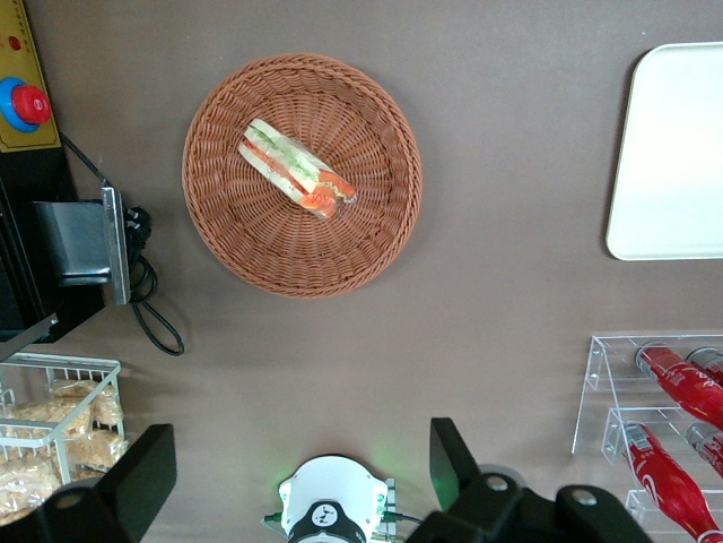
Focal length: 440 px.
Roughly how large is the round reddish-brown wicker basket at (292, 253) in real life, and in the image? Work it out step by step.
Real span: about 29.0 cm
Edges: (302, 54), (302, 296)
Span in the image = 296 - 54 = 242 px
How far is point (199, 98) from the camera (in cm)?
55.3
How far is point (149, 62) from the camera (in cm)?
54.1
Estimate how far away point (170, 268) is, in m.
0.634
